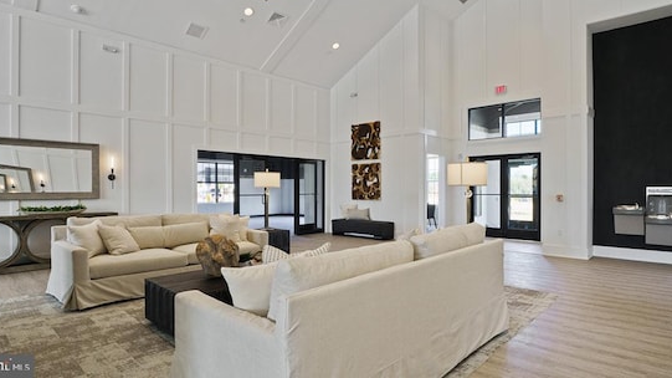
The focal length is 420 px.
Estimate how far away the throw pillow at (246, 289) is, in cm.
223.8
